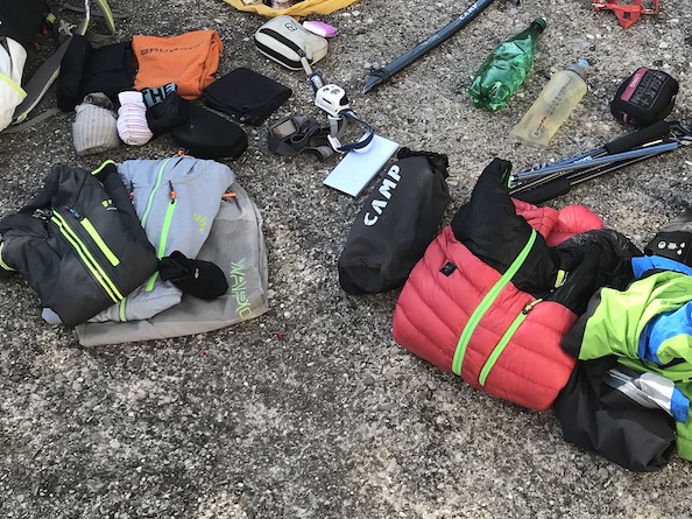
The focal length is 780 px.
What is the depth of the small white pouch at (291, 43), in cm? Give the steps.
Endpoints: (260, 26), (318, 62)
Physical size: about 30.8 cm
Apparent size = sqrt((318 - 260)^2 + (62 - 26)^2) = 68 px
Depth = focal length * physical size / apparent size = 780 * 30.8 / 68 = 353.3 cm
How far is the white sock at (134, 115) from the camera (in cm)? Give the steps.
Endpoints: (125, 91), (138, 146)
Physical size: about 22.9 cm
Apparent size = sqrt((138 - 125)^2 + (146 - 91)^2) = 57 px
Depth = focal length * physical size / apparent size = 780 * 22.9 / 57 = 313.4 cm
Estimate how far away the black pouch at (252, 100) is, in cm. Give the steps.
Endpoints: (214, 80), (276, 110)
Physical size: about 29.7 cm
Apparent size = sqrt((276 - 214)^2 + (110 - 80)^2) = 69 px
Depth = focal length * physical size / apparent size = 780 * 29.7 / 69 = 335.7 cm
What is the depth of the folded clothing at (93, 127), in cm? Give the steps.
Endpoints: (95, 93), (95, 154)
Physical size: about 24.5 cm
Apparent size = 154 - 93 = 61 px
Depth = focal length * physical size / apparent size = 780 * 24.5 / 61 = 313.3 cm
